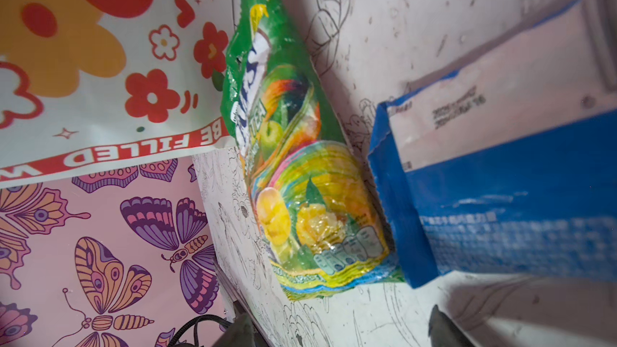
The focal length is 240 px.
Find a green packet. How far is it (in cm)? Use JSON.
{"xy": [318, 222], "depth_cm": 11.1}
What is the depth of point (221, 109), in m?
0.21
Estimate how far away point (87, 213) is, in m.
0.50
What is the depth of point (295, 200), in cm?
11.9
